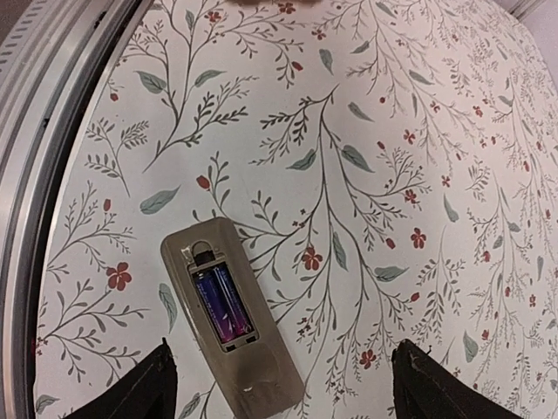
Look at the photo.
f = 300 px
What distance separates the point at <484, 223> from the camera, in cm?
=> About 25.1 centimeters from the camera.
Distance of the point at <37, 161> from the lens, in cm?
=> It's 17.3 centimeters away.
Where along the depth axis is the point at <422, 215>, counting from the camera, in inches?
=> 9.2 inches or so.
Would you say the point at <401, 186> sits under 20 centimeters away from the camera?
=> no
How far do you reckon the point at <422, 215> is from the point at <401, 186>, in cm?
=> The distance is about 3.1 centimeters.
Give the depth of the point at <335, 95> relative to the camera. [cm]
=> Close to 24.2 centimeters.
